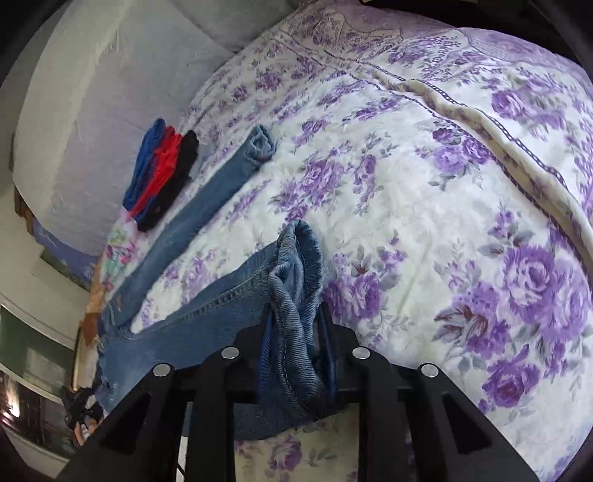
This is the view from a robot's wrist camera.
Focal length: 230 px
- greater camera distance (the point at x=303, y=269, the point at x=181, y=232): the point at x=181, y=232
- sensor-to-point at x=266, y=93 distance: 0.450 metres
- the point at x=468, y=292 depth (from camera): 0.065 metres
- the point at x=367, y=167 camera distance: 0.131 metres
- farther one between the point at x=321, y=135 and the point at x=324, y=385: the point at x=321, y=135
